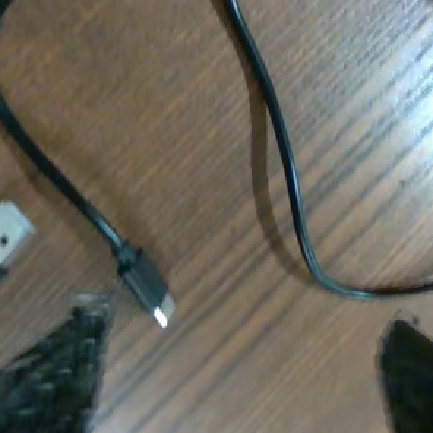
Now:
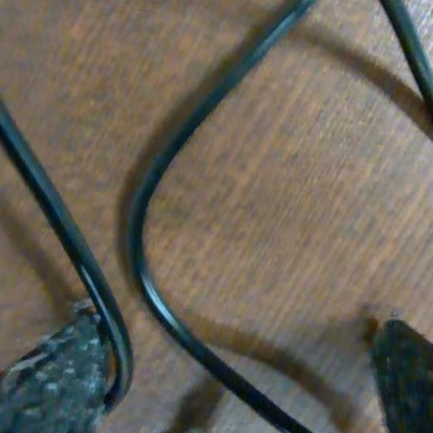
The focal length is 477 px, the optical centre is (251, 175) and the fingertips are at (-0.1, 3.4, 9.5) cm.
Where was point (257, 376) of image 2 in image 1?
[67, 171]
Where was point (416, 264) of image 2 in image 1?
[201, 112]
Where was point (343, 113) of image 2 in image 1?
out of view
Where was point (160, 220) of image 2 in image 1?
[12, 28]
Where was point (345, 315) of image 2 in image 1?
[143, 139]
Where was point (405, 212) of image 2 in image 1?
[201, 73]
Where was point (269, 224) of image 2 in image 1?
[101, 55]
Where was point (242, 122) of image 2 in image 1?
out of view
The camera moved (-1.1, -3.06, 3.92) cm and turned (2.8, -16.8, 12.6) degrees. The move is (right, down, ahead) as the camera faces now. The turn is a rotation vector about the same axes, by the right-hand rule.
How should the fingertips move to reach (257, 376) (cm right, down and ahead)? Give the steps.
In image 1: (67, 171)
Lens distortion: small
With the camera's turn undone = (67, 171) rotated by (-2.8, 16.8, -12.6) degrees = (220, 217)
Disparity in y = 217 - 376 = -159 px
Pixels from centre = 217 - 175 = 42 px
Depth = (focal length × move down - pixels from centre × move ahead) / disparity = (477 × (-3.06) - 42 × 3.92) / (-159) = (-1459.62 - 164.64) / (-159) = -1624.26 / (-159) = 10.2 cm
Right of the camera = (x - centre x) × depth / focal length = (257 - 251) × 10.2 / 477 = 0.1 cm
Down from the camera = (y - centre y) × depth / focal length = (376 - 175) × 10.2 / 477 = 4.3 cm
Offset = (right, down, depth) - fingertips = (0.1, 4.3, 10.2) - (-0.1, 3.4, 9.5) = (0.2, 0.9, 0.7) cm
Would the fingertips close on that exact spot? maybe
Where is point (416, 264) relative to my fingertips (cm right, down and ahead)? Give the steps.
In image 1: (201, 112)
Lens distortion: small
With the camera's turn undone = (201, 112) rotated by (-2.8, 16.8, -12.6) degrees = (331, 132)
Disparity in y = 132 - 264 = -132 px
Pixels from centre = 132 - 175 = -43 px
Depth = (focal length × move down - pixels from centre × move ahead) / disparity = (477 × (-3.06) - (-43) × 3.92) / (-132) = (-1459.62 - (-168.56)) / (-132) = -1291.06 / (-132) = 9.8 cm
Right of the camera = (x - centre x) × depth / focal length = (416 - 251) × 9.8 / 477 = 3.4 cm
Down from the camera = (y - centre y) × depth / focal length = (264 - 175) × 9.8 / 477 = 1.8 cm
Offset = (right, down, depth) - fingertips = (3.4, 1.8, 9.8) - (-0.1, 3.4, 9.5) = (3.5, -1.6, 0.3) cm
Would the fingertips close on that exact spot? maybe
